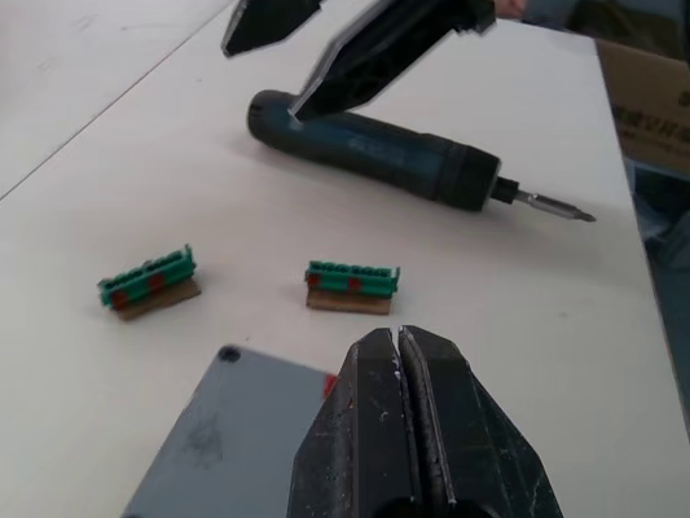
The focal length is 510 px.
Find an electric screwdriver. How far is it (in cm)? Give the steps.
Location: (438, 168)
Opposite edges: (249, 112), (591, 215)
Apparent span = √((591 − 249)² + (215 − 112)²) = 357 px
Actual span ≈ 23.5 cm
Depth = focal length × actual span / apparent span = 510 × 23.5 / 357 = 33.6 cm
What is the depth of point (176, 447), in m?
0.151
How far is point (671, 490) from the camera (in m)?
0.221
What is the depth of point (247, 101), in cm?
39.9
